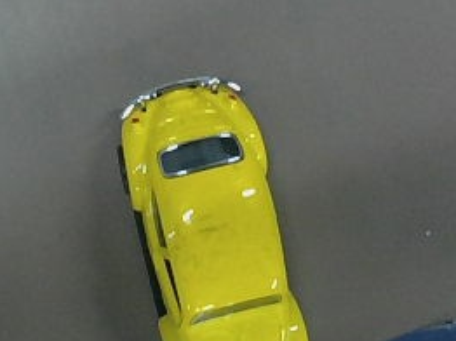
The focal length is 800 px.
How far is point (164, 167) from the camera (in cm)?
25.0
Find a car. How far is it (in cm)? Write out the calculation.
Location: (194, 159)
Edge pixels: (145, 258), (276, 226)
Size in pixels = √((276 - 145)² + (258 - 226)²) = 135 px
Actual size ≈ 4.4 cm
Distance from the camera = focal length × actual size / size in pixels = 800 × 4.4 / 135 = 26.1 cm
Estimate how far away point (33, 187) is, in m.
0.277
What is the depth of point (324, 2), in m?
0.278
